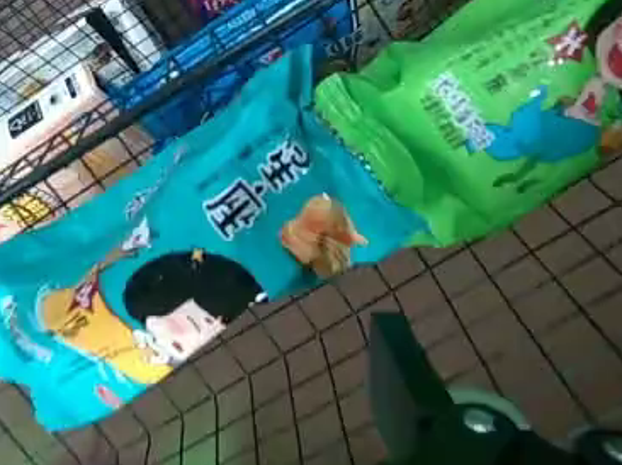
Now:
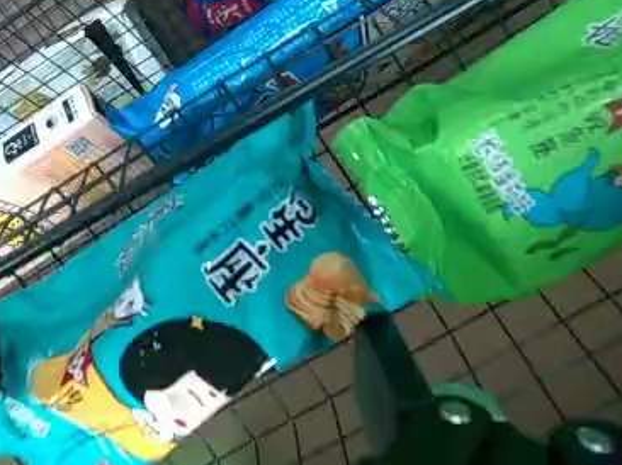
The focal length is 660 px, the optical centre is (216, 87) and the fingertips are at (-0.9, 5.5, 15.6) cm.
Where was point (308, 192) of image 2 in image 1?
[303, 139]
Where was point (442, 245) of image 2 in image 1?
[421, 188]
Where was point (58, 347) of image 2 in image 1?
[65, 281]
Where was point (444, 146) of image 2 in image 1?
[407, 90]
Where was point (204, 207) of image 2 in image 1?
[206, 151]
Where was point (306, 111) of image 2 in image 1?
[304, 66]
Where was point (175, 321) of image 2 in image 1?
[177, 254]
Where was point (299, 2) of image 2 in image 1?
out of view
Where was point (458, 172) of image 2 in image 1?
[421, 112]
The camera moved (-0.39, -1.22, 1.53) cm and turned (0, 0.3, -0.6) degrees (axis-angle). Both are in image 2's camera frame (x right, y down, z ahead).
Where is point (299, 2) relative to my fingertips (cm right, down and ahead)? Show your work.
Same point in image 1: out of view, so can't triangulate
Estimated depth ≈ 30.9 cm
Right of the camera = (x - centre x) × depth / focal length = (299 - 216) × 30.9 / 660 = 3.9 cm
Down from the camera = (y - centre y) × depth / focal length = (2 - 87) × 30.9 / 660 = -4.0 cm
Offset = (right, down, depth) - fingertips = (3.9, -4.0, 30.9) - (-0.9, 5.5, 15.6) = (4.8, -9.5, 15.3) cm
Would closing now pinch that exact spot? no
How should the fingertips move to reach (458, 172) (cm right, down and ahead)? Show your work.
Same point in image 1: (421, 112)
Lens distortion: small
With the camera's turn undone = (421, 112) rotated by (0, -0.3, 0.6) degrees = (417, 114)
Shift in y = 114 - 172 = -58 px
Pixels from centre = 114 - 87 = 27 px
Depth = (focal length × move down - pixels from centre × move ahead) / shift = (660 × (-1.22) - 27 × 1.53) / (-58) = (-805.2 - 41.31) / (-58) = -846.51 / (-58) = 14.6 cm
Right of the camera = (x - centre x) × depth / focal length = (458 - 216) × 14.6 / 660 = 5.4 cm
Down from the camera = (y - centre y) × depth / focal length = (172 - 87) × 14.6 / 660 = 1.9 cm
Offset = (right, down, depth) - fingertips = (5.4, 1.9, 14.6) - (-0.9, 5.5, 15.6) = (6.3, -3.6, -1.0) cm
Would closing now pinch that exact spot? no
